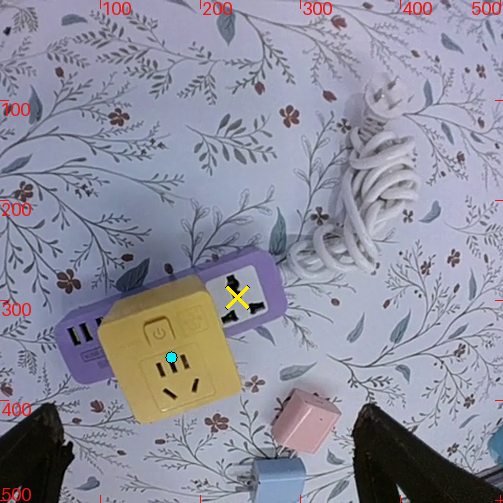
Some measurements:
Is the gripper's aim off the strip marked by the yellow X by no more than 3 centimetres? No.
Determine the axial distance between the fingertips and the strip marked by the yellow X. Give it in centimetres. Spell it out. Thirteen centimetres.
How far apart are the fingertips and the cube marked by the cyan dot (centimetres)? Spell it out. Eight centimetres.
